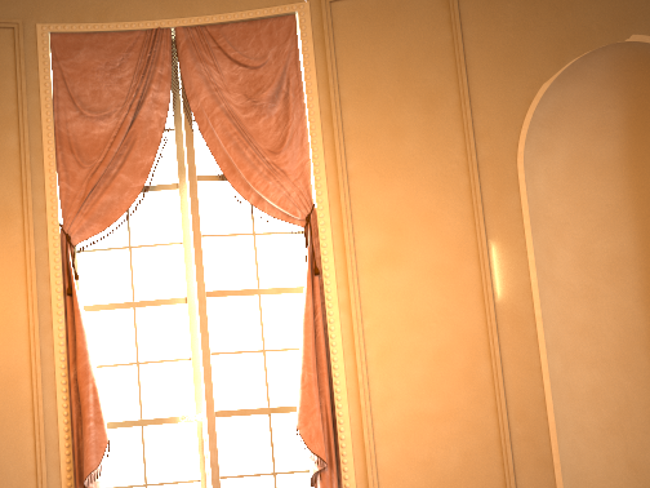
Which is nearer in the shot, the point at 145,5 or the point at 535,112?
the point at 535,112

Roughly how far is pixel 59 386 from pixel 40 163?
115 cm

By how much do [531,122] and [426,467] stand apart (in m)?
1.73

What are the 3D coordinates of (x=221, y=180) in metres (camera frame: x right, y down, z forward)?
(-0.55, -0.33, 6.04)

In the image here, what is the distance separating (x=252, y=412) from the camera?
226 inches

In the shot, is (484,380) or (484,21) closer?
(484,380)

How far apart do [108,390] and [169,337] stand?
42cm

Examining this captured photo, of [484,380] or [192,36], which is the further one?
[192,36]

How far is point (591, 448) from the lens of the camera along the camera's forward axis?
5402mm

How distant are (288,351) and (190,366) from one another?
515 mm

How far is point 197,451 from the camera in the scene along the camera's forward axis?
18.9 ft

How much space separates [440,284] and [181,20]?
6.49ft

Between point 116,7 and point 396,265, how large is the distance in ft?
6.67

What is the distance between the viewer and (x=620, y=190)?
5.74 m

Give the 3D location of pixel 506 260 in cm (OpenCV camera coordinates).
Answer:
(86, 8, 551)

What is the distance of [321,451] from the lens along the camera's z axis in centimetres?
546

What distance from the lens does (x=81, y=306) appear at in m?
5.63

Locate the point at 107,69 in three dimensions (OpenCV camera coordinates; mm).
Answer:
(-1132, -904, 6000)

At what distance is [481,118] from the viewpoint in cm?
570

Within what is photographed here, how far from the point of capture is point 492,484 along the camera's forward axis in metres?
5.32

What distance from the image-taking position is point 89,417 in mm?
5387
